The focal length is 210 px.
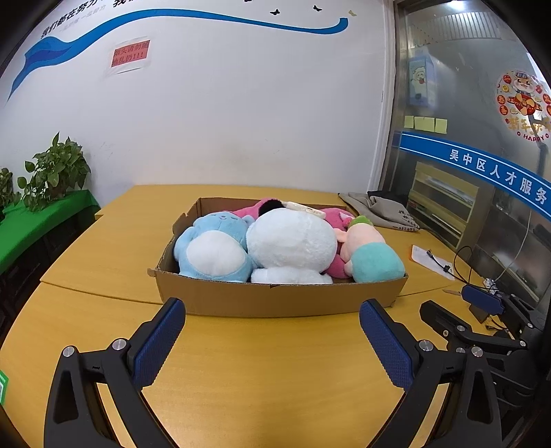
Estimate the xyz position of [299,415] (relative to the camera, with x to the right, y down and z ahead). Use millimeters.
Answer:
(33, 220, 193)

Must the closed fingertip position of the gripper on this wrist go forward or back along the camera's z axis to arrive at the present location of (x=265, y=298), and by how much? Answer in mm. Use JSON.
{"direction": "forward", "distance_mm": 179}

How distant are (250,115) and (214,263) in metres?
0.820

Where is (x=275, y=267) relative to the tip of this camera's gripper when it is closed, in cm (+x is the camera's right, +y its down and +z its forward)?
(0.5, 1.3, 21.1)

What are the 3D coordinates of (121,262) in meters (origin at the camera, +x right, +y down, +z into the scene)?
(-0.356, 0.058, 0.403)

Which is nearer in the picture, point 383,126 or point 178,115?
point 178,115

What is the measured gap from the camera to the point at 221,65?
0.722m

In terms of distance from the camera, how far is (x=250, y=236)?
0.363m

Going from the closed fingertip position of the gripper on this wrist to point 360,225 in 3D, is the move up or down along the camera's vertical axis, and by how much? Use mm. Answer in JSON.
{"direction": "up", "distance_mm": 61}

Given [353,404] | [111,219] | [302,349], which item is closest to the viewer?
[353,404]

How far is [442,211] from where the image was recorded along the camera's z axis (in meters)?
0.740

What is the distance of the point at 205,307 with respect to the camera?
313mm

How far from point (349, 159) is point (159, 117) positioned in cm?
100.6

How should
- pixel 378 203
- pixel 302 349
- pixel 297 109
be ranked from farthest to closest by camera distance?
pixel 297 109 → pixel 378 203 → pixel 302 349

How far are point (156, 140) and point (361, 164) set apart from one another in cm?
109.4

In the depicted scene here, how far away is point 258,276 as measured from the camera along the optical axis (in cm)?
34.6

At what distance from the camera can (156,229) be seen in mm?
558

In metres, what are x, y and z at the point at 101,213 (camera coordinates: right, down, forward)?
(-0.654, -0.092, 0.610)

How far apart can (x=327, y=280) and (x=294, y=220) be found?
0.122 m

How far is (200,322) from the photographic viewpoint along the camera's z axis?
0.312 m

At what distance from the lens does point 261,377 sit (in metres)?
0.242

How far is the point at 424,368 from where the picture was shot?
0.052 m

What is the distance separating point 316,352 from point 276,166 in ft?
2.968

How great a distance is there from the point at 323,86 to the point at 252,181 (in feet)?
2.016

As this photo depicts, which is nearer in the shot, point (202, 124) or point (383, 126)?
point (202, 124)

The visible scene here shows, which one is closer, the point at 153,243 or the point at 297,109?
the point at 153,243

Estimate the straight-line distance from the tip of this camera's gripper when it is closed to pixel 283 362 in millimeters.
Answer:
199
